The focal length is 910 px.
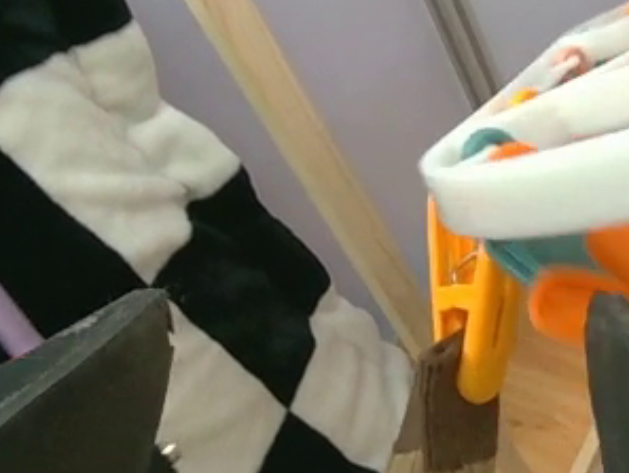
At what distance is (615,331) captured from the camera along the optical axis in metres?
0.128

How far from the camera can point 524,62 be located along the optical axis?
35.35 inches

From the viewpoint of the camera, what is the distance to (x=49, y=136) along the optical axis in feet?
1.735

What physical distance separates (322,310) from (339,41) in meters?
0.278

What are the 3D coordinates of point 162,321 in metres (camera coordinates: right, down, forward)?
(-0.024, 0.013, 0.150)

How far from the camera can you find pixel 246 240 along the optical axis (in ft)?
2.184

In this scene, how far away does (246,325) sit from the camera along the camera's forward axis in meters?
0.627

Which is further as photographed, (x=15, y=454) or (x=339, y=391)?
(x=339, y=391)

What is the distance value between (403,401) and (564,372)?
0.485 ft

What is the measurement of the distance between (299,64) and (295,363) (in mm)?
303

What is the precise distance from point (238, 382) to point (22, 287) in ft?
0.527

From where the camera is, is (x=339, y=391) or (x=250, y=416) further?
(x=339, y=391)

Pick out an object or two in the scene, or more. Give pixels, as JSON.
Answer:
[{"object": "orange pin", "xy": [469, 312]}]

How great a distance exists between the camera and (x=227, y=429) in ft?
1.984

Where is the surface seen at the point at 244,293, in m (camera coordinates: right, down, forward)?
(-0.046, 0.039, 0.641)

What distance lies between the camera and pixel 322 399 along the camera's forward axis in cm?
67.1

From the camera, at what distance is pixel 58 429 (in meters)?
0.110

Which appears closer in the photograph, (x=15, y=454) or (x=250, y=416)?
(x=15, y=454)
